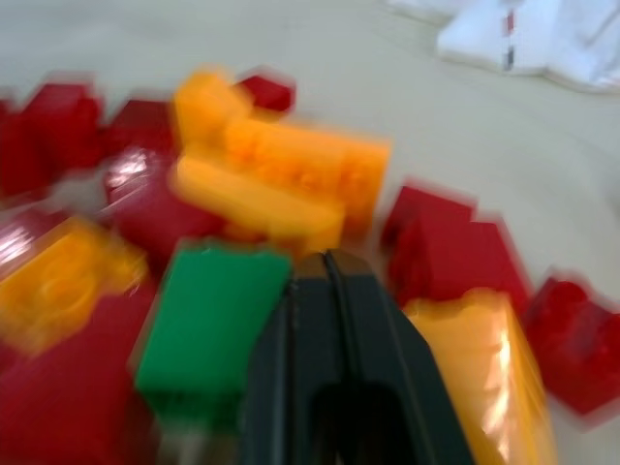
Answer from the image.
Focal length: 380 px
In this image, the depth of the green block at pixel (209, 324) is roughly 3.3 in.
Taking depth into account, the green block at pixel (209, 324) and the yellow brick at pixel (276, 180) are 2.7 in apart.
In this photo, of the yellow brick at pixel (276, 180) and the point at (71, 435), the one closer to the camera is the point at (71, 435).
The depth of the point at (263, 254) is 3.9 in.
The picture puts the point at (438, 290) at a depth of 4.3 in.
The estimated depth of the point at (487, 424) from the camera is 3.0 in.
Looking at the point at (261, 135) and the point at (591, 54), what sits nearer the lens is the point at (261, 135).
